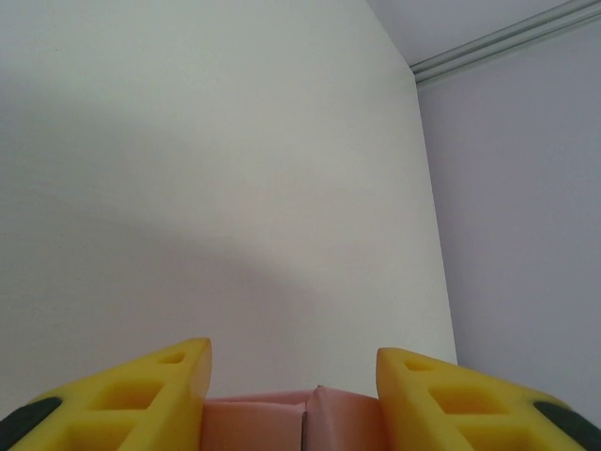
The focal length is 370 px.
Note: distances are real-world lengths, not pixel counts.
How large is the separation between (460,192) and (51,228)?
0.696 meters

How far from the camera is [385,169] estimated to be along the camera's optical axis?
469mm

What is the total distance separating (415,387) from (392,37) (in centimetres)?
73.2

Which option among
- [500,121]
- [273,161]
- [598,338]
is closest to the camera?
[273,161]

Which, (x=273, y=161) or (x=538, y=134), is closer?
(x=273, y=161)

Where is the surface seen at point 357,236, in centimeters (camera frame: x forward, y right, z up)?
(35.9, 5.9, -1.0)

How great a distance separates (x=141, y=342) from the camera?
154mm

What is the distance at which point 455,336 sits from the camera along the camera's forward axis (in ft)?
2.173

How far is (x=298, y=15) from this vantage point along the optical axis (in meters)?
0.331

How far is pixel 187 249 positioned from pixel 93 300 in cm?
5.1

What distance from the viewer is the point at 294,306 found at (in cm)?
25.2

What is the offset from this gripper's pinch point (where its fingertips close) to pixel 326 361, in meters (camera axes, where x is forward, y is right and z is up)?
(0.180, 0.020, -0.066)

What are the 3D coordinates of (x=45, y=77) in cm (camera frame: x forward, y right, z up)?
(13.9, -9.6, 5.6)

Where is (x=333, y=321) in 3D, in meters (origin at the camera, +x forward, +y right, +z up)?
(0.293, 0.029, -0.076)

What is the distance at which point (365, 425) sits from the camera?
0.077 m

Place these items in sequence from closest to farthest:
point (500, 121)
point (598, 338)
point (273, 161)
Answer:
point (273, 161)
point (598, 338)
point (500, 121)

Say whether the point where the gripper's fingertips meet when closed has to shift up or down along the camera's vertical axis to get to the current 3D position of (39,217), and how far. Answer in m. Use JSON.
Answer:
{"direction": "up", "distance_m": 0.037}

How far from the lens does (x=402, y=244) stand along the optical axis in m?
0.477

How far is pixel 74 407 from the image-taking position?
0.062 meters

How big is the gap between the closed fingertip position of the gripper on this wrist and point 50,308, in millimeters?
95

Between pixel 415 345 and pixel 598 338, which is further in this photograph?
pixel 598 338

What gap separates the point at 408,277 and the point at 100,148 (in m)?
0.408

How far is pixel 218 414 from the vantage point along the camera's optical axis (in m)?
0.078

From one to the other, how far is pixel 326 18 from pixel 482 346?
576 mm

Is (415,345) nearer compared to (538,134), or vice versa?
(415,345)

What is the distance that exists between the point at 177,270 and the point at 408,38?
0.682 meters

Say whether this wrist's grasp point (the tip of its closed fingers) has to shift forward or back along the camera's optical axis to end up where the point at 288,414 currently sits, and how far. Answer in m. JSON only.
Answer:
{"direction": "back", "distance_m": 0.019}
